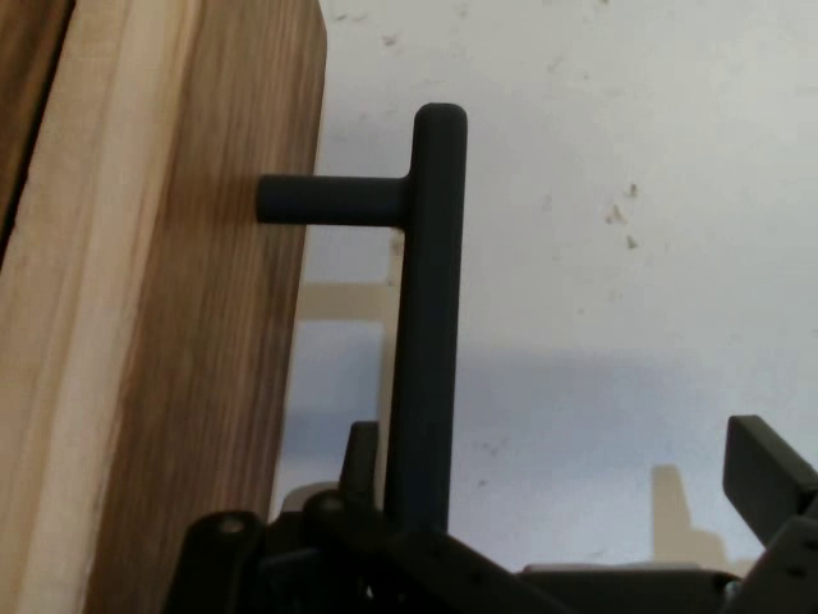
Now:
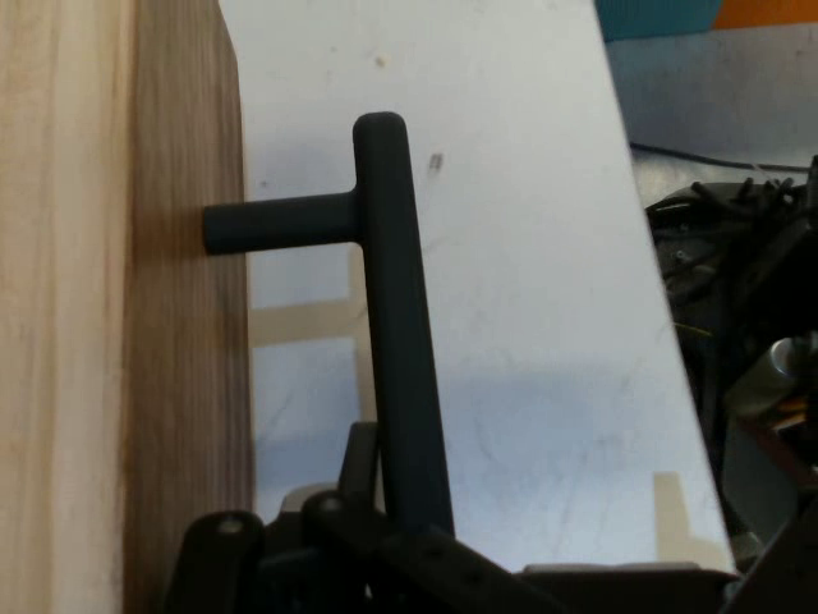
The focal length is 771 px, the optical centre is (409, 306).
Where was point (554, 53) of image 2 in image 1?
out of view
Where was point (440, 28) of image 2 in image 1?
out of view
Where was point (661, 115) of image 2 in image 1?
out of view
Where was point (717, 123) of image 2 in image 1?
out of view
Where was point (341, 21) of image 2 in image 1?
out of view
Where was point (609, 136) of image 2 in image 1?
out of view
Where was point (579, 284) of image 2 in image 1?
out of view
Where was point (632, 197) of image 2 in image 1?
out of view
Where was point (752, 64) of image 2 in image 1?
out of view
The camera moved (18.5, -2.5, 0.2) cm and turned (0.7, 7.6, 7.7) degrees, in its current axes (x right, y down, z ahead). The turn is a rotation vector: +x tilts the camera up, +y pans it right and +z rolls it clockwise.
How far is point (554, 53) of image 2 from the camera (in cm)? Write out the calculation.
In image 1: out of view, so can't triangulate
Depth by eye ≈ 29.9 cm
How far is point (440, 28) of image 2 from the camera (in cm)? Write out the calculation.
In image 1: out of view, so can't triangulate
Depth by eye ≈ 30.5 cm
